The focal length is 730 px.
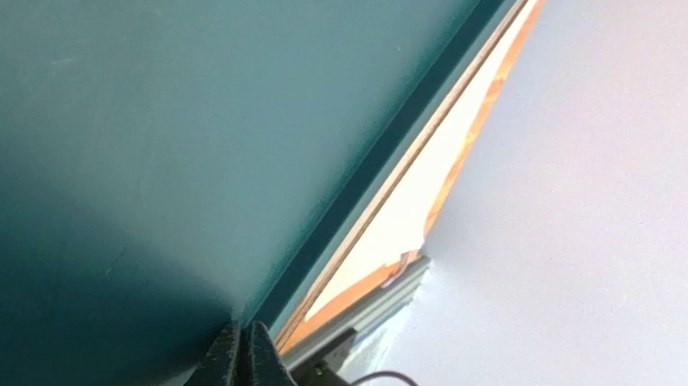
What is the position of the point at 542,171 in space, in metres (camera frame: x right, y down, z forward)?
(0.222, -0.023, 0.870)

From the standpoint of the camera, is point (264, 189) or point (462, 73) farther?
point (462, 73)

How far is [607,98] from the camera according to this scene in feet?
2.690

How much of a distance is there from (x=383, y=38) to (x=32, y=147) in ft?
0.256

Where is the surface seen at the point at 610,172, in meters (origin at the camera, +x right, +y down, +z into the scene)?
(0.286, -0.021, 0.840)

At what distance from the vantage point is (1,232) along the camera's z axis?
0.234ft

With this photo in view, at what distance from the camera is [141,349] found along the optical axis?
0.113m

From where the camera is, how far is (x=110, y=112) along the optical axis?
0.253 feet

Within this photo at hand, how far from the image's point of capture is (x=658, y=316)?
86.2cm

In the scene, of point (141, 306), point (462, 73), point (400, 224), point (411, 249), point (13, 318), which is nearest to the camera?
point (13, 318)

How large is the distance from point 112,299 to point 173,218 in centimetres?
1.4

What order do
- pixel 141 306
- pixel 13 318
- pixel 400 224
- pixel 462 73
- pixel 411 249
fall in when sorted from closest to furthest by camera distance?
pixel 13 318
pixel 141 306
pixel 462 73
pixel 400 224
pixel 411 249

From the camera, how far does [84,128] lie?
0.075m

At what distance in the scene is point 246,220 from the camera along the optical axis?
0.124 meters

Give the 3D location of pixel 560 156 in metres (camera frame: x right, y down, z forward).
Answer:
(0.237, -0.039, 0.857)

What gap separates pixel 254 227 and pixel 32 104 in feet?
0.213

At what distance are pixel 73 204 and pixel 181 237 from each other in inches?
1.10

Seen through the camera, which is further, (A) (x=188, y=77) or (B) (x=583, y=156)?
(B) (x=583, y=156)

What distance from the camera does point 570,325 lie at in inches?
35.83

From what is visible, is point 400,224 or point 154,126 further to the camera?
point 400,224

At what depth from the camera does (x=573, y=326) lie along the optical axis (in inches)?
35.75

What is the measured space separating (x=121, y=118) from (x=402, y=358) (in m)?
0.985

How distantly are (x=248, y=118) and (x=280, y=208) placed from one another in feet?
0.106
